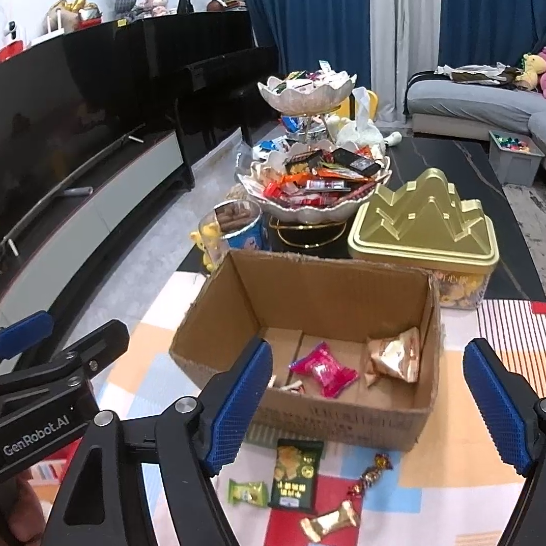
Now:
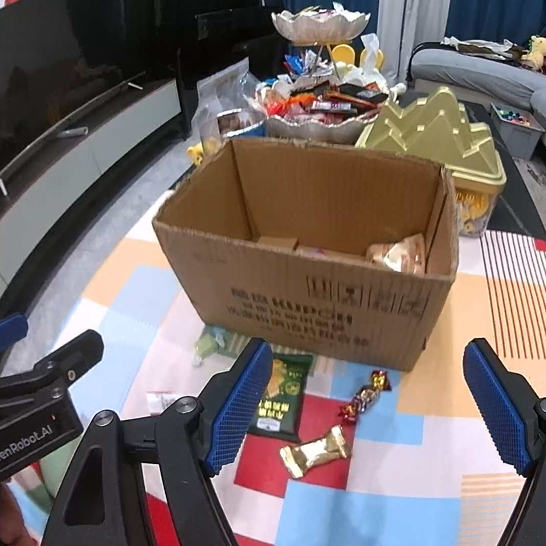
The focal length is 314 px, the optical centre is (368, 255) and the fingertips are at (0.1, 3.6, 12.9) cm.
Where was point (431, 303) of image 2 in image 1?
[415, 424]
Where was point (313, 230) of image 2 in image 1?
[315, 324]
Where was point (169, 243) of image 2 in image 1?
[187, 368]
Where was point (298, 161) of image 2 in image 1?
[295, 271]
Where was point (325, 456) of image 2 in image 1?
[338, 525]
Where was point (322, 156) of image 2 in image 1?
[317, 268]
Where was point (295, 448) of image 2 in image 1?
[313, 519]
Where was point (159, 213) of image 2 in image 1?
[174, 341]
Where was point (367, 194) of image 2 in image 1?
[362, 298]
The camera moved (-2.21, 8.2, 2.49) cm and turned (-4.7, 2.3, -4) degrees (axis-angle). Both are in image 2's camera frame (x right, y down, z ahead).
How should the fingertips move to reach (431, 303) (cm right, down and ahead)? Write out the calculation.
Match in image 1: (415, 424)
Lens distortion: too large to triangulate
Depth by eye ~ 20.2 cm
Right of the camera ~ 4.2 cm
Down from the camera ~ 3.2 cm
From the fingertips = (right, down, depth) - fingertips = (4.2, 3.2, 20.2) - (0.1, 3.6, 12.9) = (4.1, -0.4, 7.3) cm
Would closing now pinch that exact spot? no
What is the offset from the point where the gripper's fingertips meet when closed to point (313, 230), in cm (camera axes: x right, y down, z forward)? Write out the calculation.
Match in image 1: (315, 324)
Lens distortion: small
Corrected for the turn = (315, 324) rotated by (4.7, -2.3, 4) degrees = (299, 294)
Shift in y = 294 - 230 = 64 px
Pixels from centre = 294 - 255 = 39 px
Depth = (focal length * move down - pixels from centre * move ahead) / shift = (314 * 8.2 - 39 * 2.49) / 64 = (2574.8 - 97.11) / 64 = 2477.69 / 64 = 38.7 cm
Right of the camera = (x - centre x) * depth / focal length = (313 - 368) * 38.7 / 314 = -6.8 cm
Down from the camera = (y - centre y) * depth / focal length = (230 - 255) * 38.7 / 314 = -3.1 cm
From the fingertips = (right, down, depth) - fingertips = (-6.8, -3.1, 38.7) - (0.1, 3.6, 12.9) = (-6.9, -6.7, 25.8) cm
Would closing now pinch that exact spot? no
